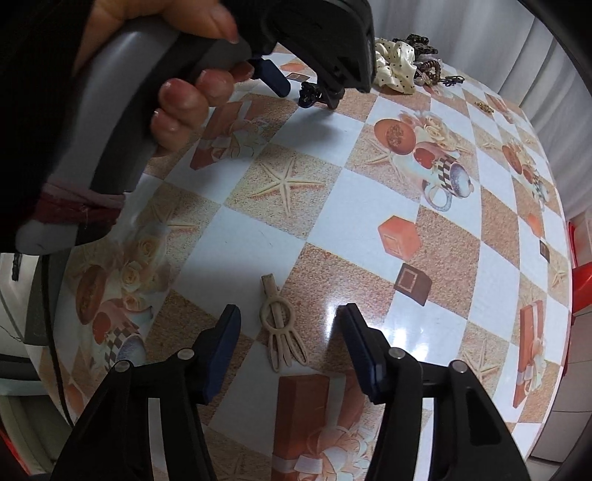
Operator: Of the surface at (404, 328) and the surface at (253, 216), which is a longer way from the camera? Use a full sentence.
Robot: Of the two, the surface at (404, 328) and the surface at (253, 216), the farther is the surface at (253, 216).
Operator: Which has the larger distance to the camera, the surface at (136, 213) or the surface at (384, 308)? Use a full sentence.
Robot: Of the pair the surface at (136, 213) and the surface at (384, 308), the one farther out is the surface at (136, 213).
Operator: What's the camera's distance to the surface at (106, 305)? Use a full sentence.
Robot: From where the picture was taken, the surface at (106, 305) is about 5.1 in away.
